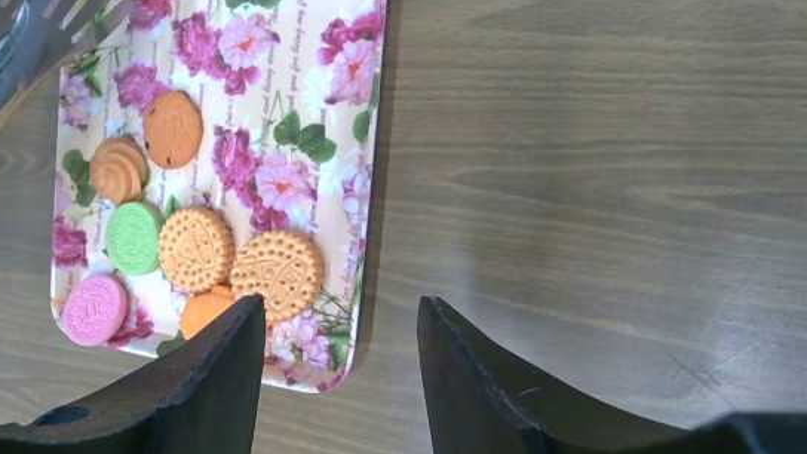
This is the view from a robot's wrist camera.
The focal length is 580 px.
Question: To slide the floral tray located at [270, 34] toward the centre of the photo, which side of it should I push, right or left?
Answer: Left

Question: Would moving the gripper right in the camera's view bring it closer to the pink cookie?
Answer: No

